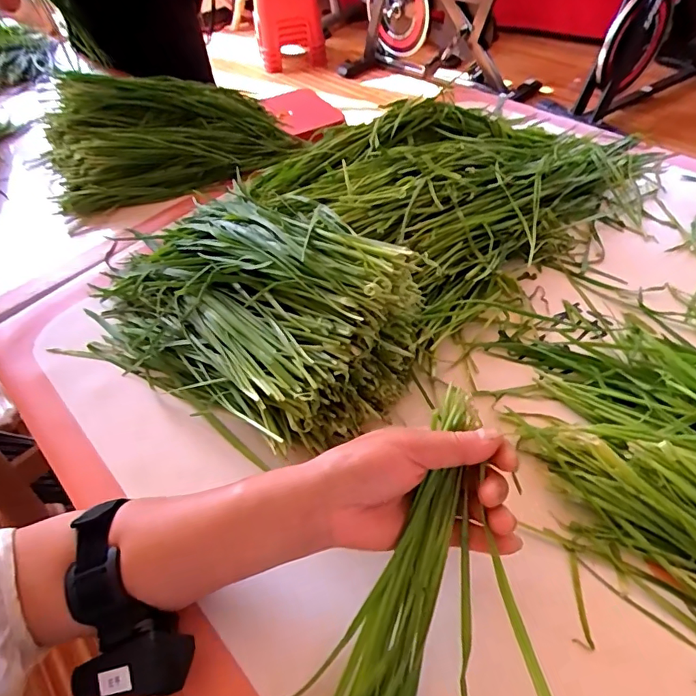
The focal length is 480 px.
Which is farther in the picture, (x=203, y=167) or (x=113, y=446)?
(x=203, y=167)

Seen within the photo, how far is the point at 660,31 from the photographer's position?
6.694ft

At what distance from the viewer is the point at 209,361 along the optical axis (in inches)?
16.05

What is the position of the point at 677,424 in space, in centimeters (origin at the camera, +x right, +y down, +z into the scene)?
(24.5, 5.7, 36.1)

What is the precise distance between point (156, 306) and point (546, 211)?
42.3 centimetres

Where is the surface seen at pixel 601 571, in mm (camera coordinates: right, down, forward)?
(167, 147, 320)

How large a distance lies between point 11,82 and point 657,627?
4.117 feet

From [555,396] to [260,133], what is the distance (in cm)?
54.4

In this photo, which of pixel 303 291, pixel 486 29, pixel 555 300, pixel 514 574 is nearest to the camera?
pixel 514 574

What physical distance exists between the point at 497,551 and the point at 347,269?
0.685 feet

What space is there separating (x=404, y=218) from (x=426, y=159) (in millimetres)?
99

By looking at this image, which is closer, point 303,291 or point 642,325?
point 303,291

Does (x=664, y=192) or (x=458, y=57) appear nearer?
(x=664, y=192)

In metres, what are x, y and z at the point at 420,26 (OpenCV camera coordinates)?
(0.357, -1.577, 2.382)

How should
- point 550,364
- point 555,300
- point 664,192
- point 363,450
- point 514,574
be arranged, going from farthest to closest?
point 664,192 → point 555,300 → point 550,364 → point 514,574 → point 363,450

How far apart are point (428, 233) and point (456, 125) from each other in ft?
0.72

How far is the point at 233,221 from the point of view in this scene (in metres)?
0.44

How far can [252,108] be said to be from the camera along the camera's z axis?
2.433 feet

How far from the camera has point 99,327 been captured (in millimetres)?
491

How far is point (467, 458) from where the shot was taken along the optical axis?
0.28 m

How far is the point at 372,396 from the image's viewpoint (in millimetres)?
388

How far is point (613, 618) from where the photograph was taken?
0.30 meters

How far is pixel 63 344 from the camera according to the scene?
480 mm
